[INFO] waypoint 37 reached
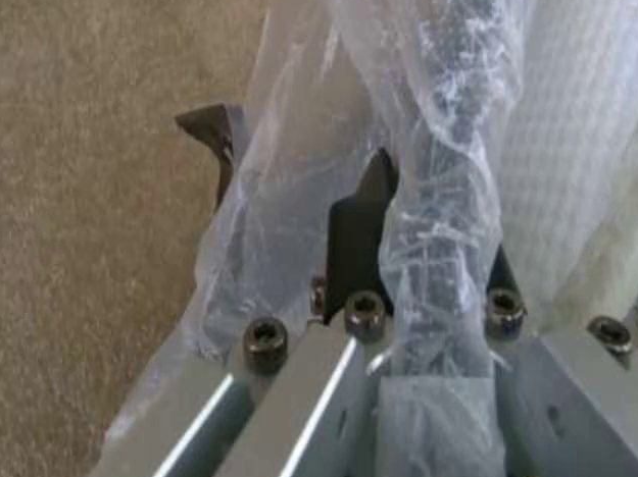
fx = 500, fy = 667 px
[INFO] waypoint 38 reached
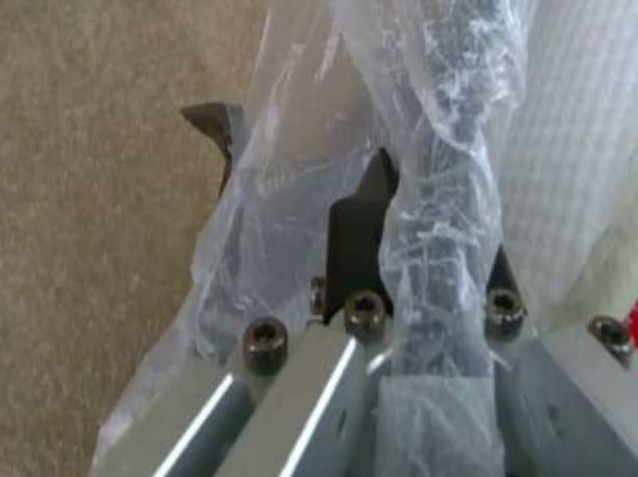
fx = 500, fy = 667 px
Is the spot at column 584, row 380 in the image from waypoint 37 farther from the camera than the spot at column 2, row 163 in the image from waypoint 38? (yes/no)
no

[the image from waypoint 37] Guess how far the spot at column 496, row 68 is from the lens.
10.5cm

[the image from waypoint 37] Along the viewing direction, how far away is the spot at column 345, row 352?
9.0cm

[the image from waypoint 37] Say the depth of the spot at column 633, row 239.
13.1cm

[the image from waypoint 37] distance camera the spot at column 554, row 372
8.4cm

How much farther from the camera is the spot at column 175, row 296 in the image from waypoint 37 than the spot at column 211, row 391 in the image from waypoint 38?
30.8cm

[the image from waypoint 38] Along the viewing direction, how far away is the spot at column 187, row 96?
45.6cm

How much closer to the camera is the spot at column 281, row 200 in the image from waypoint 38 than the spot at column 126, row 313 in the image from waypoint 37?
23.3cm

